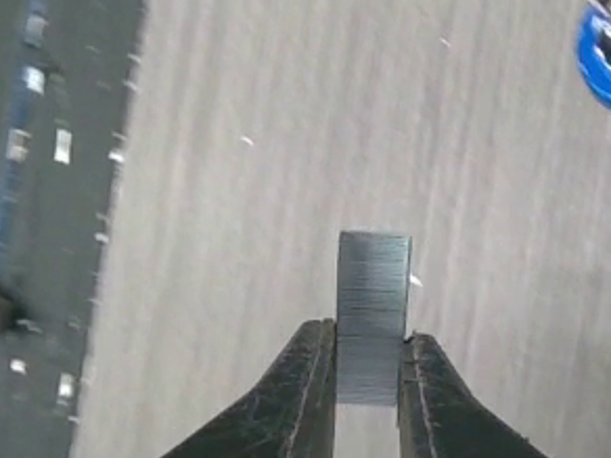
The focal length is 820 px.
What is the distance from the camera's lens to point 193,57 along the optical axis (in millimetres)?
294

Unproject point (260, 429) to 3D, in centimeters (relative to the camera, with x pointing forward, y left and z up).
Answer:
(9.6, 0.5, -2.4)

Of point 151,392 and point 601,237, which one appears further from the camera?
point 151,392

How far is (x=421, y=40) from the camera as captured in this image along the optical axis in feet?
0.80

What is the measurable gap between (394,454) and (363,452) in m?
0.01

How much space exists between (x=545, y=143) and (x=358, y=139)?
0.06m

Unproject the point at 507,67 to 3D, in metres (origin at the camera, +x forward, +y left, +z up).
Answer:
(0.227, -0.057, 0.045)

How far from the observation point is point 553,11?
0.22 meters

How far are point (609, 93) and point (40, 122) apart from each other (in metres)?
0.23

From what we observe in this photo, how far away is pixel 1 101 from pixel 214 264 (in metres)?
0.13

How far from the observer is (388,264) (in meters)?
0.14

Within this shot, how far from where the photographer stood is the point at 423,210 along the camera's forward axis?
0.24 m

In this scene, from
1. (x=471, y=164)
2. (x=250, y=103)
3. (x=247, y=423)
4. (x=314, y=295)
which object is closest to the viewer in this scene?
(x=247, y=423)

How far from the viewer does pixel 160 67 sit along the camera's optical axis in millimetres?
303

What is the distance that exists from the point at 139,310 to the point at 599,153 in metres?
0.17

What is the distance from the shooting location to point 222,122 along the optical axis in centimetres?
28.4

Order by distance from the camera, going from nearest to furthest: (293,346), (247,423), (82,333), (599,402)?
(247,423) < (293,346) < (599,402) < (82,333)

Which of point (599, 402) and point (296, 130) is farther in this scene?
point (296, 130)

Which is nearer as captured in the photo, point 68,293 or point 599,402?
point 599,402

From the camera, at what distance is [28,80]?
34.2 centimetres

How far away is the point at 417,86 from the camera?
243 millimetres

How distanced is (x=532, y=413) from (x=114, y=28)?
0.21 meters

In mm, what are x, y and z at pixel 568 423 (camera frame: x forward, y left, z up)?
(209, -69, -51)
